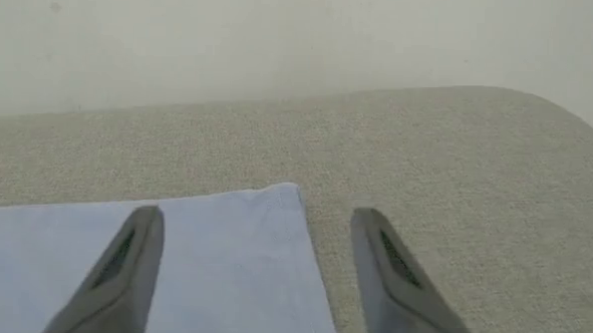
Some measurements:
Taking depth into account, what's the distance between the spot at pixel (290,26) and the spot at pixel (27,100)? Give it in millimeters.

293 mm

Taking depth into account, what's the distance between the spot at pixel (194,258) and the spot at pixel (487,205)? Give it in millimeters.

165 mm

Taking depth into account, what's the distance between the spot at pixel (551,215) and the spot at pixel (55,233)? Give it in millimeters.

268 mm

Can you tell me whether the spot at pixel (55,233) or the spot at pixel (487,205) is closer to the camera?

The spot at pixel (55,233)

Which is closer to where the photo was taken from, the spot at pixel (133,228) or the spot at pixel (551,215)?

The spot at pixel (133,228)

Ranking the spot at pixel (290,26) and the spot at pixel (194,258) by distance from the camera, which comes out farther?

The spot at pixel (290,26)

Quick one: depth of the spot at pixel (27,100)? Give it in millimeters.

512 mm

